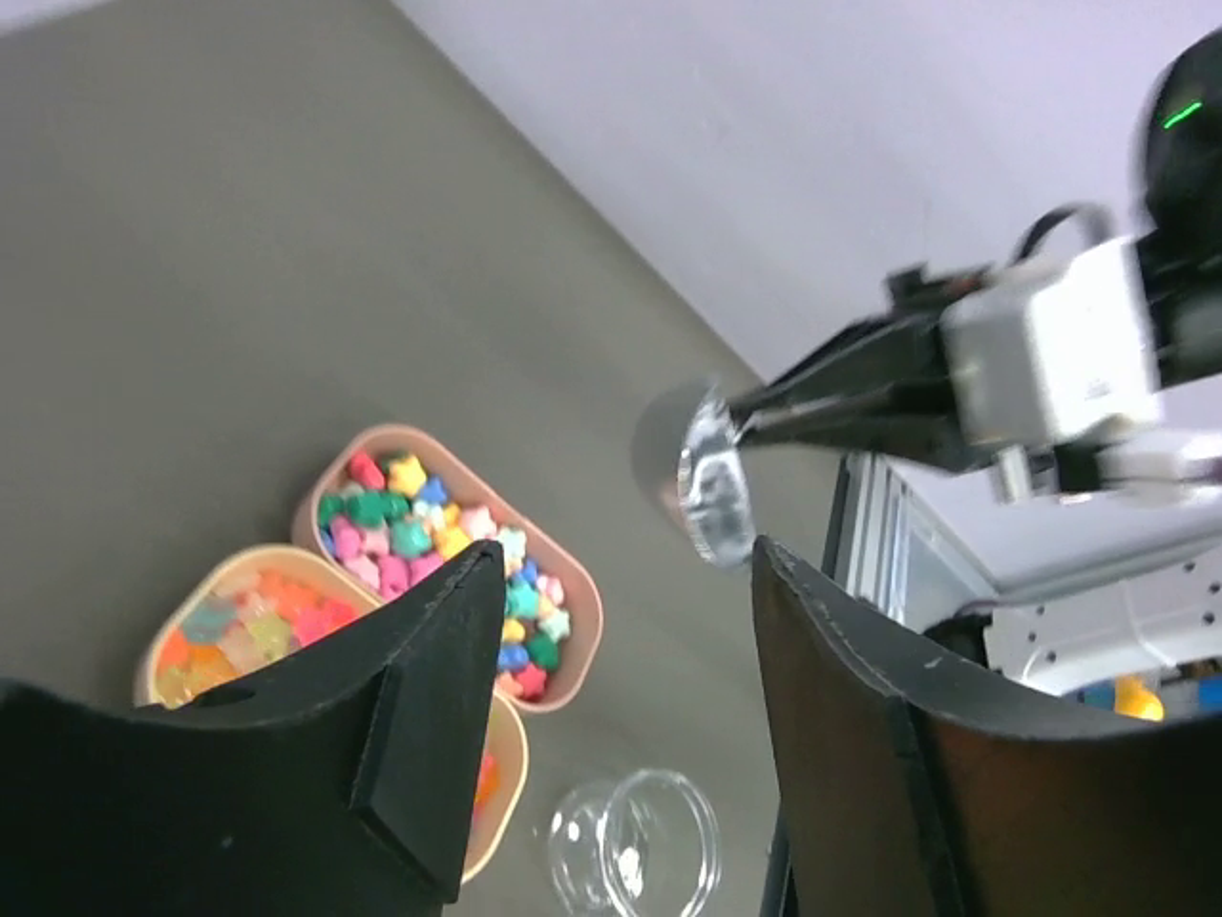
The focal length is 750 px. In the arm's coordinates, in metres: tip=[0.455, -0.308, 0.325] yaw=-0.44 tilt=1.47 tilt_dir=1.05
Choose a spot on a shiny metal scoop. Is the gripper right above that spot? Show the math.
Shiny metal scoop: pixel (690, 472)
Where the gripper would land: (246, 772)
Gap right in the image ≈ 0.071 m
Gap up in the image ≈ 0.074 m
Image right, in the arm's axes = (cos(yaw), sin(yaw)) = (cos(-0.44), sin(-0.44)) = (0.905, -0.426)
Image up, in the arm's axes = (-sin(yaw), cos(yaw)) = (0.426, 0.905)
Move = gap right × image right + gap up × image up = 0.071 × (0.905, -0.426) + 0.074 × (0.426, 0.905) = (0.096, 0.037) m
Target = tip + move = (0.455, -0.308) + (0.096, 0.037) = (0.551, -0.271) m
Distance to move = √(0.096² + 0.037²) = 0.103 m
Lined up (within 0.02 m)? 0.103 ≥ 0.02, so no
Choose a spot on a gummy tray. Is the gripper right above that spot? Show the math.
Gummy tray: pixel (392, 438)
Where the gripper would land: (246, 772)
Gap right in the image ≈ 0.025 m
Gap up in the image ≈ 0.183 m
Image right, in the arm's axes = (cos(yaw), sin(yaw)) = (cos(-0.44), sin(-0.44)) = (0.905, -0.426)
Image up, in the arm's axes = (-sin(yaw), cos(yaw)) = (0.426, 0.905)
Move = gap right × image right + gap up × image up = 0.025 × (0.905, -0.426) + 0.183 × (0.426, 0.905) = (0.101, 0.155) m
Target = tip + move = (0.455, -0.308) + (0.101, 0.155) = (0.556, -0.153) m
Distance to move = √(0.101² + 0.155²) = 0.185 m
Lined up (within 0.02 m)? 0.185 ≥ 0.02, so no
